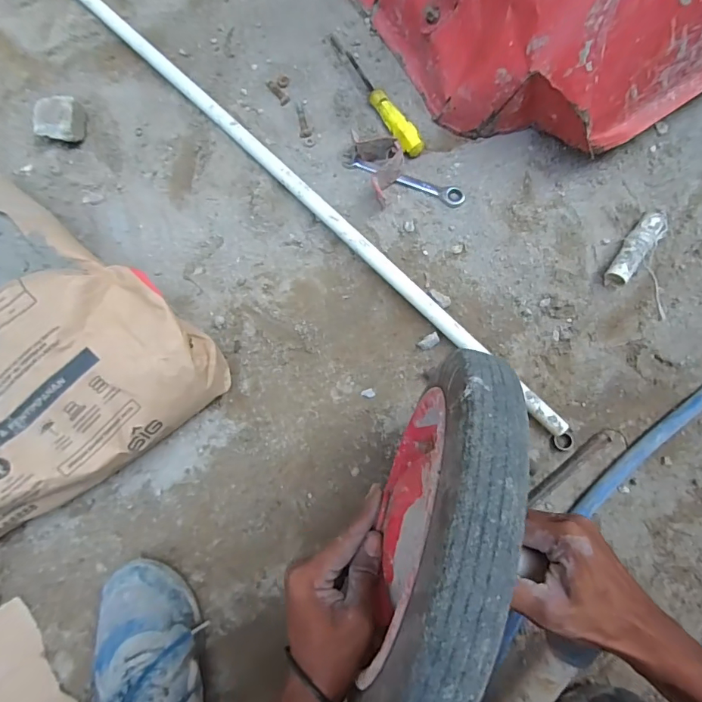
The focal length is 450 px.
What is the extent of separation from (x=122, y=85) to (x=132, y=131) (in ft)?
0.247

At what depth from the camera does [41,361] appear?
1.380ft

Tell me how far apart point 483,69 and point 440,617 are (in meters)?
0.571

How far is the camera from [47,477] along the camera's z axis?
0.414 meters

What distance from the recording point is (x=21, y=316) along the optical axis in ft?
1.397

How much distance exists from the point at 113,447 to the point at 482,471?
1.196ft

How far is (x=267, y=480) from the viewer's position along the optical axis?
0.518 metres

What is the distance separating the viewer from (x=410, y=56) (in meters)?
0.600

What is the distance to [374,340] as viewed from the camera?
547 millimetres

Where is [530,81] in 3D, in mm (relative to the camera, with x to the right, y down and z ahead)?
(206, -309, 510)

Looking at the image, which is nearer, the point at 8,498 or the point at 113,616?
the point at 8,498

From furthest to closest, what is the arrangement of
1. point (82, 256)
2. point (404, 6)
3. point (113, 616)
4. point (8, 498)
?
point (404, 6) → point (82, 256) → point (113, 616) → point (8, 498)

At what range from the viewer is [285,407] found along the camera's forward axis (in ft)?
1.756

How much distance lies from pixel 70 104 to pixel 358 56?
1.261 feet

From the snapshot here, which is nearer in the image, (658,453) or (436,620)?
(436,620)

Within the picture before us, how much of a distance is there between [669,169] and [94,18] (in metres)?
0.808

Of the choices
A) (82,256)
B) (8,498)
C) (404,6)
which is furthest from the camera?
(404,6)

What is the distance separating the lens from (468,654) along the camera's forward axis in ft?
0.701

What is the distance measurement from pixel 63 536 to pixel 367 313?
43.6 cm

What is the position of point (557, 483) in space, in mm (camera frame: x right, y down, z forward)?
(232, 149, 499)

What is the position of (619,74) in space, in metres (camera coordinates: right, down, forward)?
(0.291, -0.300, 0.484)

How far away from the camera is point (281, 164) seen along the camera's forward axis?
0.567 metres

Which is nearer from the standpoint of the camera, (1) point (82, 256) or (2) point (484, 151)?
(1) point (82, 256)
